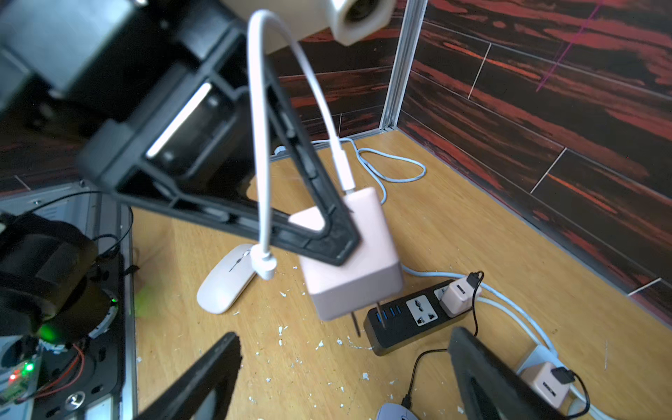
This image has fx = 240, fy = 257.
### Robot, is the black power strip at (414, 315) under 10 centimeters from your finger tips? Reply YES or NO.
NO.

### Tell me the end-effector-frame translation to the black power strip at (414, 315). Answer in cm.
right 9.6, down 18.1, forward 16.7

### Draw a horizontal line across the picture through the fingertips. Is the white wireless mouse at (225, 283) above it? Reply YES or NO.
YES.

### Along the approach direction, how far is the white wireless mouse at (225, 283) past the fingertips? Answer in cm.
19.5

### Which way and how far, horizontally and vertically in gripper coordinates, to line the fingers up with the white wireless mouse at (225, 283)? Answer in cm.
left 17.2, down 15.4

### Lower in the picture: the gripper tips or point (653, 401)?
Point (653, 401).

